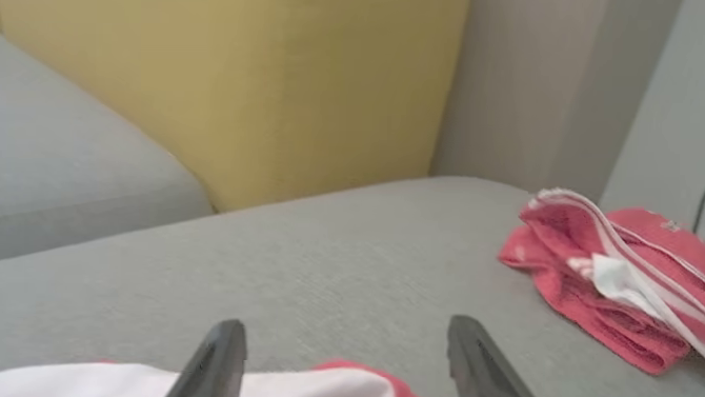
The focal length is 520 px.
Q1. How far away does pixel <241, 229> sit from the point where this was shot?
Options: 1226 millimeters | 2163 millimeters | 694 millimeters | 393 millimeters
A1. 393 millimeters

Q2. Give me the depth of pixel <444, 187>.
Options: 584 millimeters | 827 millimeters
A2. 584 millimeters

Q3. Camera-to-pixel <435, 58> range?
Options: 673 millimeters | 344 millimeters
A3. 673 millimeters

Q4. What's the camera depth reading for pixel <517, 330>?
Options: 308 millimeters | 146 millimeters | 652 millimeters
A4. 308 millimeters

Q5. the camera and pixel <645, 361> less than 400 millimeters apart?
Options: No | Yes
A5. Yes

